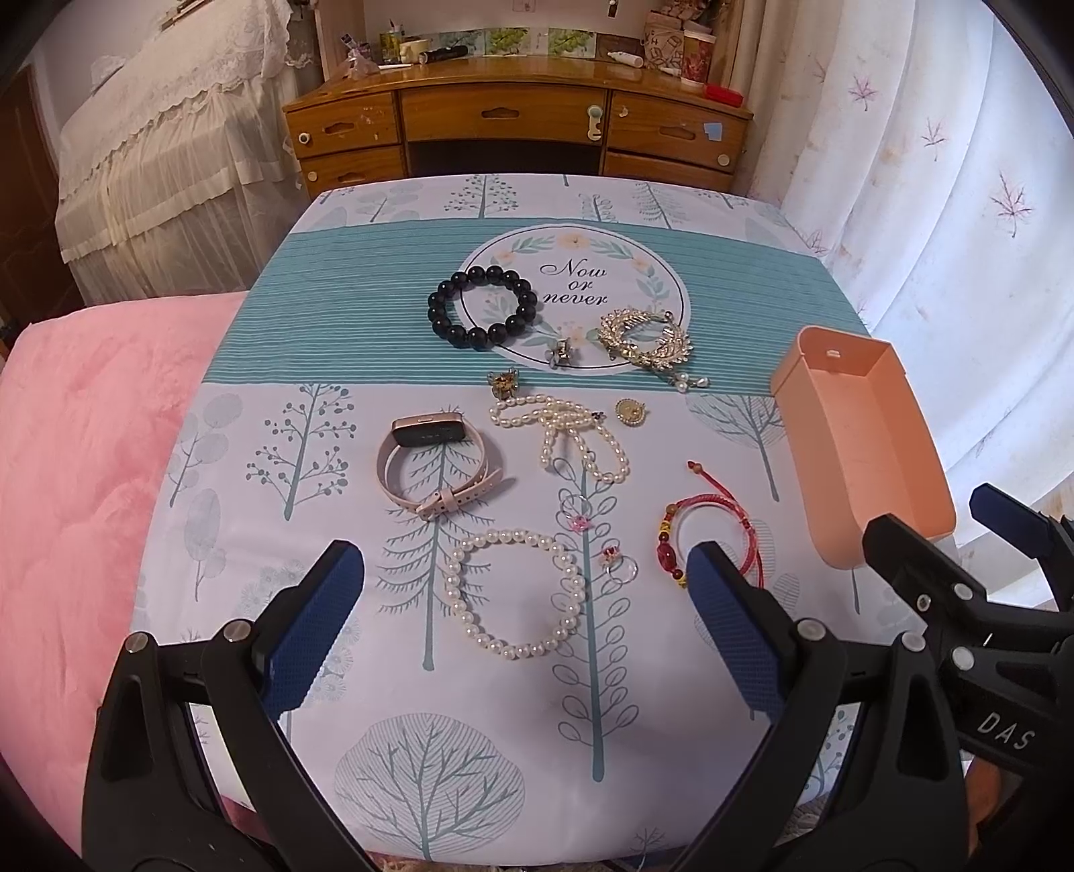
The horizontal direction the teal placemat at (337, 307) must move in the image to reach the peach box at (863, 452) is right.
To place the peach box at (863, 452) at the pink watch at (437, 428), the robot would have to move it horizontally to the left in the image.
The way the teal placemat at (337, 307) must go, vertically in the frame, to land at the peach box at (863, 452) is down.
